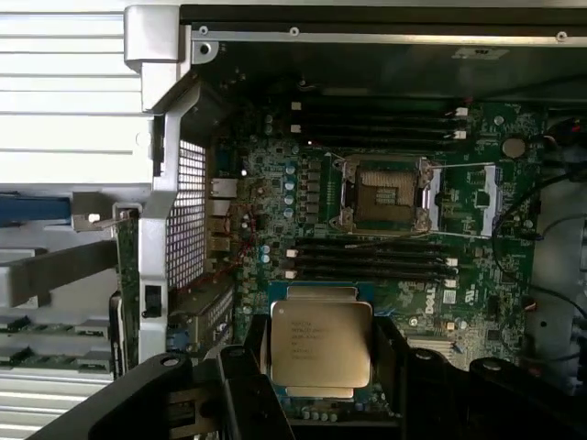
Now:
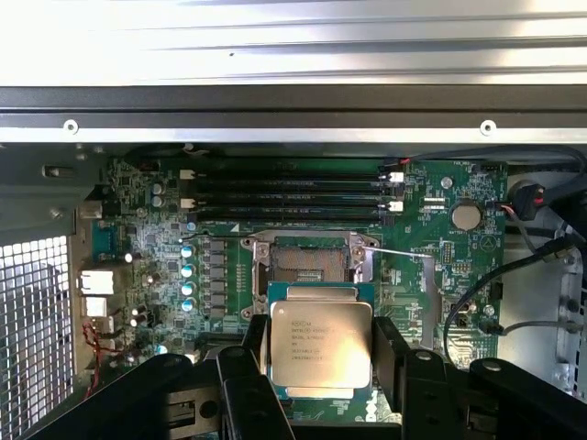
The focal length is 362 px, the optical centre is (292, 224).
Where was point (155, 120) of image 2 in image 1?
[350, 29]
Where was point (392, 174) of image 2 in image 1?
[458, 109]
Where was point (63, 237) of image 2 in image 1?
[203, 149]
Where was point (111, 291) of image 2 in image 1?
[235, 195]
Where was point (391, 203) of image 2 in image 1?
[456, 133]
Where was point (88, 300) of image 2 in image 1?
[215, 202]
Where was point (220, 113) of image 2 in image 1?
[392, 25]
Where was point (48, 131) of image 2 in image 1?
[278, 35]
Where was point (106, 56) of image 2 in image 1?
hidden
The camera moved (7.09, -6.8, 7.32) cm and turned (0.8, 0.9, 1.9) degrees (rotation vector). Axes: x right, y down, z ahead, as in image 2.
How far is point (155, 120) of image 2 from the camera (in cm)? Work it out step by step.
Match in image 1: (350, 29)
Lens distortion: small
Corrected for the turn = (350, 29) rotated by (-0.8, -0.9, -1.9) degrees = (337, 34)
Disparity in x = 337 - 155 = 182 px
Pixels from centre = 337 - 292 = 45 px
Depth = (focal length · move right - pixels from centre · move ahead) / disparity = (362 · 7.09 - 45 · 7.32) / 182 = (2566.58 - 329.4) / 182 = 2237.18 / 182 = 12.3 cm
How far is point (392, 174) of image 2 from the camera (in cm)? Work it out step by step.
Match in image 1: (458, 109)
Lens distortion: small
Corrected for the turn = (458, 109) rotated by (-0.8, -0.9, -1.9) degrees = (447, 110)
Disparity in y = 110 - 174 = -64 px
Pixels from centre = 110 - 224 = -114 px
Depth = (focal length · move down - pixels from centre · move ahead) / disparity = (362 · (-6.8) - (-114) · 7.32) / (-64) = (-2461.6 - (-834.48)) / (-64) = -1627.12 / (-64) = 25.4 cm
